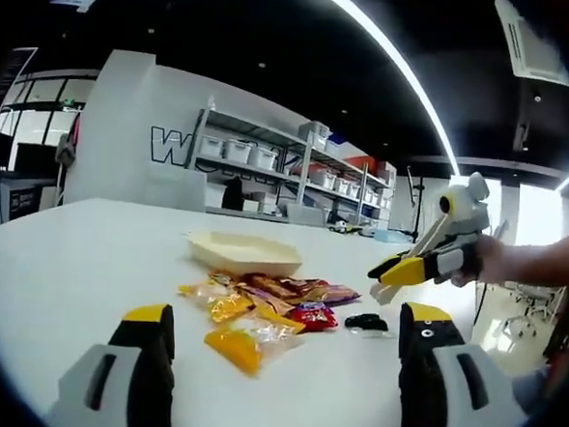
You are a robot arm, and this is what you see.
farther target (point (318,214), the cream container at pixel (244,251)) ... point (318,214)
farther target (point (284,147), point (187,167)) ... point (284,147)
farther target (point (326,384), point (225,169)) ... point (225,169)
